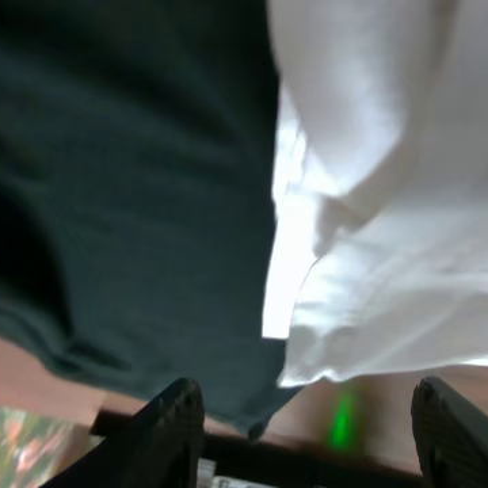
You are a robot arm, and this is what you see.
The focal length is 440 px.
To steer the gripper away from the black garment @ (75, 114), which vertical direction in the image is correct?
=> down
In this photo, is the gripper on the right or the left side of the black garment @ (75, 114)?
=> right
